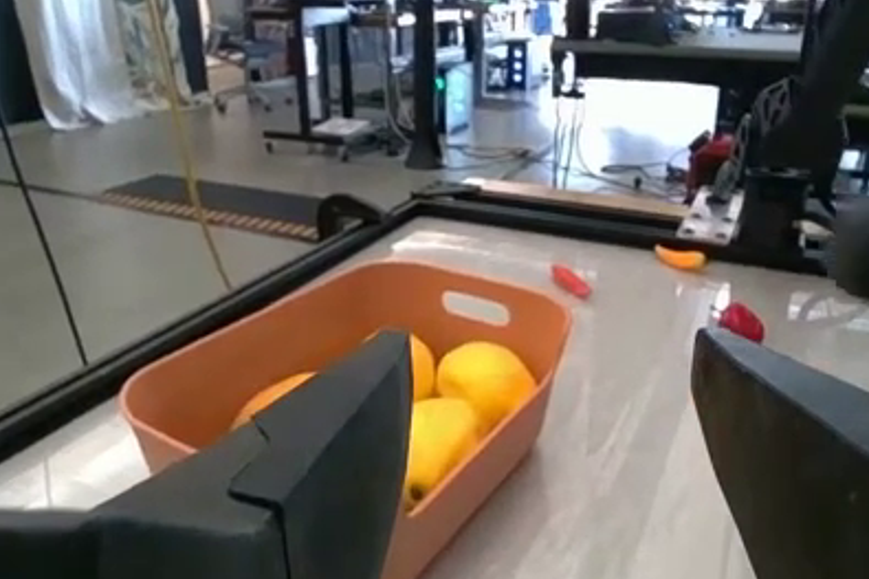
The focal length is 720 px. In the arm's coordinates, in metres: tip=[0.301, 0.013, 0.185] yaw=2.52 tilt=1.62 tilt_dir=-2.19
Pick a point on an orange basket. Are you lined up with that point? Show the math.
Orange basket: at (223, 370)
Spot straight below the gripper: below the image
Gap right in the image ≈ -0.143 m
Gap up in the image ≈ 0.225 m
Image right, in the arm's axes = (cos(yaw), sin(yaw)) = (cos(2.52), sin(2.52)) = (-0.813, 0.582)
Image up, in the arm's axes = (-sin(yaw), cos(yaw)) = (-0.582, -0.813)
Move = gap right × image right + gap up × image up = -0.143 × (-0.813, 0.582) + 0.225 × (-0.582, -0.813) = (-0.015, -0.266) m
Goal = tip + move = (0.301, 0.013) + (-0.015, -0.266) = (0.286, -0.253) m
Distance to move = √((-0.015)² + (-0.266)²) = 0.266 m
Lined up (within 0.02 m)? 0.266 ≥ 0.02, so no
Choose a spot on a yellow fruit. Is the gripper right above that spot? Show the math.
Yellow fruit: at (480, 373)
Spot straight below the gripper: below the image
Gap right in the image ≈ -0.014 m
Gap up in the image ≈ 0.251 m
Image right, in the arm's axes = (cos(yaw), sin(yaw)) = (cos(2.52), sin(2.52)) = (-0.813, 0.582)
Image up, in the arm's axes = (-sin(yaw), cos(yaw)) = (-0.582, -0.813)
Move = gap right × image right + gap up × image up = -0.014 × (-0.813, 0.582) + 0.251 × (-0.582, -0.813) = (-0.135, -0.212) m
Goal = tip + move = (0.301, 0.013) + (-0.135, -0.212) = (0.166, -0.199) m
Distance to move = √((-0.135)² + (-0.212)²) = 0.251 m
Lined up (within 0.02 m)? 0.251 ≥ 0.02, so no
